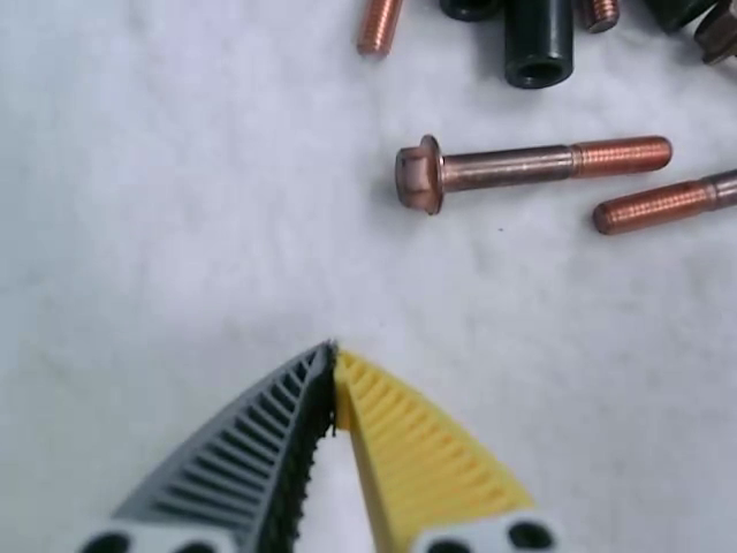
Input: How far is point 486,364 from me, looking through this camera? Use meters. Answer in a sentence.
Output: Its depth is about 0.140 metres.
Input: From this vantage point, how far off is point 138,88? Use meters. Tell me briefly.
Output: 0.147 metres, roughly.
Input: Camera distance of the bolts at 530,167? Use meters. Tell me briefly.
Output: 0.135 metres from the camera.
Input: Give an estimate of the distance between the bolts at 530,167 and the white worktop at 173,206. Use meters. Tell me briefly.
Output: Roughly 0.097 metres in a straight line.
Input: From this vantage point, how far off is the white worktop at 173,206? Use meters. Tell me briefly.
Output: Close to 0.144 metres.
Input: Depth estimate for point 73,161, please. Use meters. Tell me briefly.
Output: Depth: 0.144 metres.
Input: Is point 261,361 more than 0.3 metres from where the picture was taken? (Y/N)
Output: N
